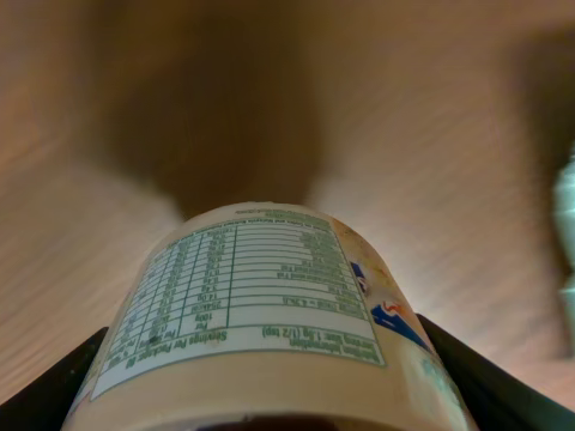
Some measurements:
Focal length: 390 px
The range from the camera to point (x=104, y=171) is 127 millimeters.
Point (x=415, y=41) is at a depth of 124 millimeters.
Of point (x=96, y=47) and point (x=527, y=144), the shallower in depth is point (x=96, y=47).
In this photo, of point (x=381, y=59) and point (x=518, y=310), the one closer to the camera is point (x=381, y=59).
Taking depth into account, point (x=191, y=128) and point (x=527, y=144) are 115 millimeters apart.
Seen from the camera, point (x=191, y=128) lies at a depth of 126 millimeters.
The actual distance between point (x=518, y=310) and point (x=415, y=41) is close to 113 millimeters.
